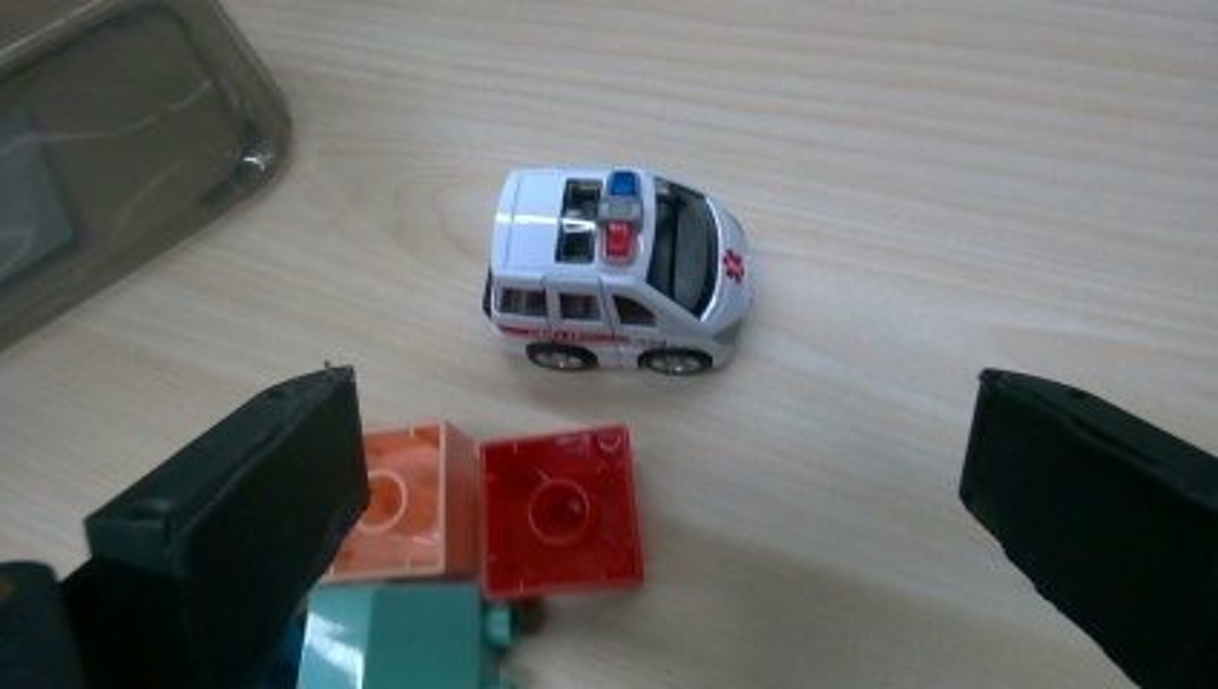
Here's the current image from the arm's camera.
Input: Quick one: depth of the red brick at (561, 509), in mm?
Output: 131 mm
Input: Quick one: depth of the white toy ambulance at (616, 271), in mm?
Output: 128 mm
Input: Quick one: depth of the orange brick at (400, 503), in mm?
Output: 131 mm
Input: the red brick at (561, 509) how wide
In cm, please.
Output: 3.1 cm
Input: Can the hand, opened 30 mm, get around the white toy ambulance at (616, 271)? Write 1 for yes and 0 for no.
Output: 0
